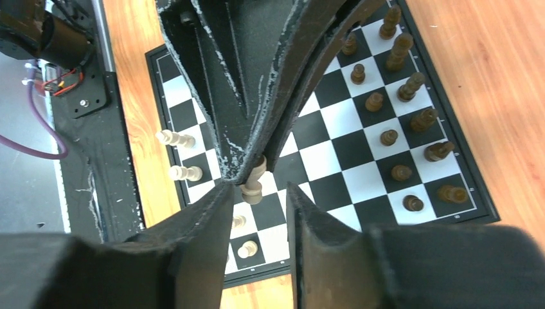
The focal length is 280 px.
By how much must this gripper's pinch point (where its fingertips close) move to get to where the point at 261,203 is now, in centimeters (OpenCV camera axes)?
(-0.4, 3.9, 16.1)

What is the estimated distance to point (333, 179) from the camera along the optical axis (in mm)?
293

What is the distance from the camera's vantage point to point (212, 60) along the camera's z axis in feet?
0.389

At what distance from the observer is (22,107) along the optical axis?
445mm

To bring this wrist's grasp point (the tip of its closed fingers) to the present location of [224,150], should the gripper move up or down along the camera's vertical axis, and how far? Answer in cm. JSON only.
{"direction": "up", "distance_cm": 1.9}

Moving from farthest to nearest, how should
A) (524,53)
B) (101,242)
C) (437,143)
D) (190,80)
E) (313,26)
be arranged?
(101,242)
(524,53)
(437,143)
(190,80)
(313,26)

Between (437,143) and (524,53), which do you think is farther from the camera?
(524,53)

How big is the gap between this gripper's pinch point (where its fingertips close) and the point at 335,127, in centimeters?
17.3

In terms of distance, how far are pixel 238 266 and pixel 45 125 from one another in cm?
36.5

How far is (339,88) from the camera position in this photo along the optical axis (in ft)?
0.985

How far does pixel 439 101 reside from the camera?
0.275 metres

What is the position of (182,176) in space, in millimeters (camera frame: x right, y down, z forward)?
(-93, 25, 294)

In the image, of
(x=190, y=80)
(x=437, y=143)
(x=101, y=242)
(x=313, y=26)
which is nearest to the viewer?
(x=313, y=26)

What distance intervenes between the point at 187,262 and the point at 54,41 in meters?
0.426

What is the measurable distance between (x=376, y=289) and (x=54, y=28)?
0.474 meters

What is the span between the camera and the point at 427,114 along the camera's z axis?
0.243 m

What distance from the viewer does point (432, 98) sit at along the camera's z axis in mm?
277

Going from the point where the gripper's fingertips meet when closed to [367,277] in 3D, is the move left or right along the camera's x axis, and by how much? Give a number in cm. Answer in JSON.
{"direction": "right", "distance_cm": 2.0}

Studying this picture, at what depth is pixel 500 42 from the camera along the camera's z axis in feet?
0.931

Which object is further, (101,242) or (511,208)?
(101,242)

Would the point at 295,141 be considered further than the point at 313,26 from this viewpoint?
Yes

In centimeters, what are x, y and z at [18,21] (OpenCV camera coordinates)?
(-27.8, -14.5, 30.3)

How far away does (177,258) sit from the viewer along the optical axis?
6.5 cm

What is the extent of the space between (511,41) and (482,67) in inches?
1.45

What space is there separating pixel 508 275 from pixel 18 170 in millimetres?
586

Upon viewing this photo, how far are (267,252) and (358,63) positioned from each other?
0.752ft

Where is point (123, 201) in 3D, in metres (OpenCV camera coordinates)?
(-0.204, 0.068, 0.382)
